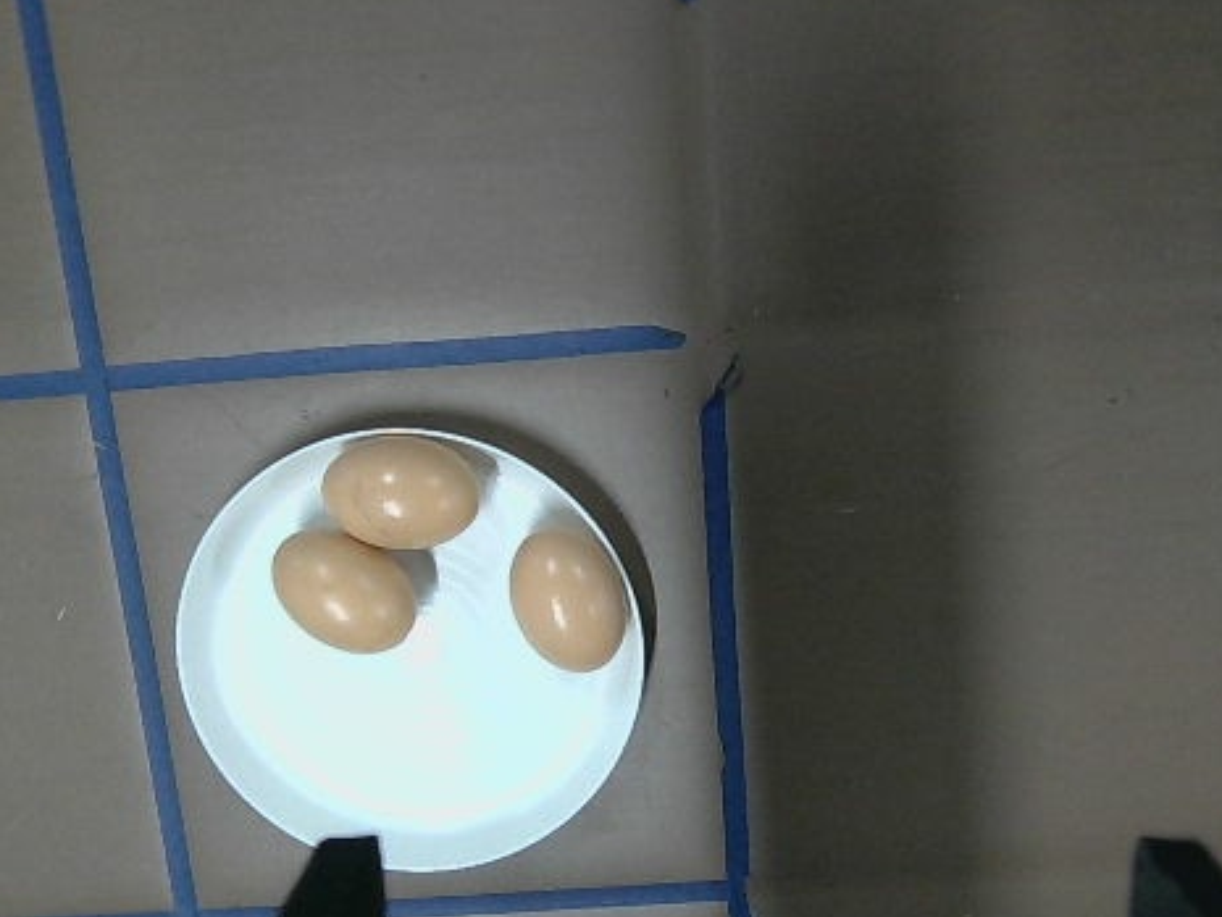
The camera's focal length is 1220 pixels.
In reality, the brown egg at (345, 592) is 4 cm wide.
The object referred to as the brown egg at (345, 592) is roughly 6 cm long.
